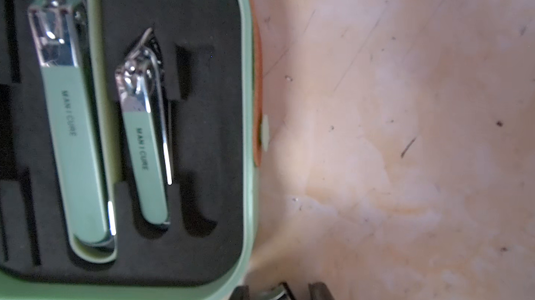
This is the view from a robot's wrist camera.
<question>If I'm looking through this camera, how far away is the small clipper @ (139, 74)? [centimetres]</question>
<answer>Around 8.1 centimetres</answer>
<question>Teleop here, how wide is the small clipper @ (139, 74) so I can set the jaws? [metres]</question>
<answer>Around 0.014 metres</answer>
